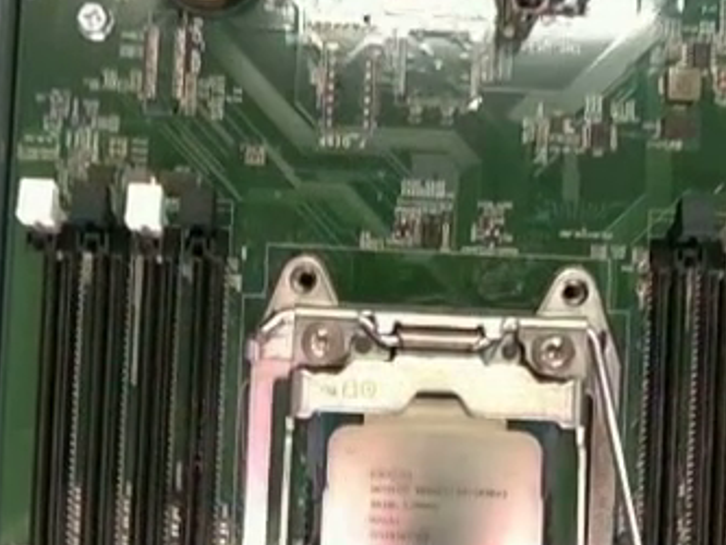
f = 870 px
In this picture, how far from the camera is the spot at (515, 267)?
18.1 centimetres

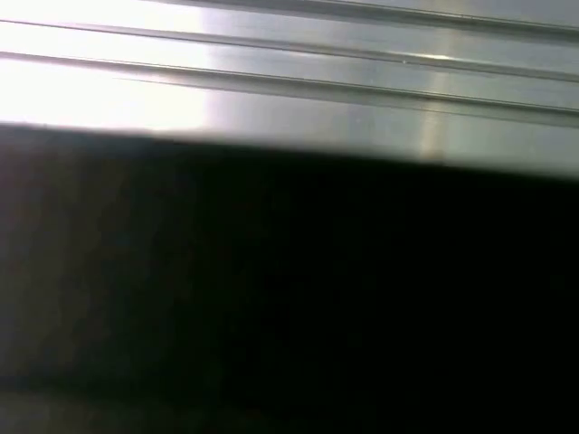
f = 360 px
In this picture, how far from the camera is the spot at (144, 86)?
18.5 centimetres

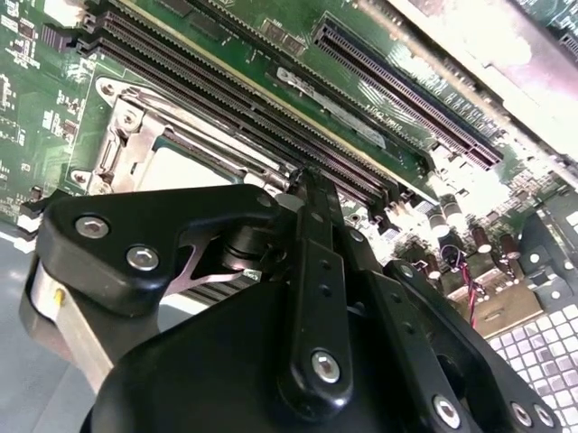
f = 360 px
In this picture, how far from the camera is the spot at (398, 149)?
14.3 centimetres

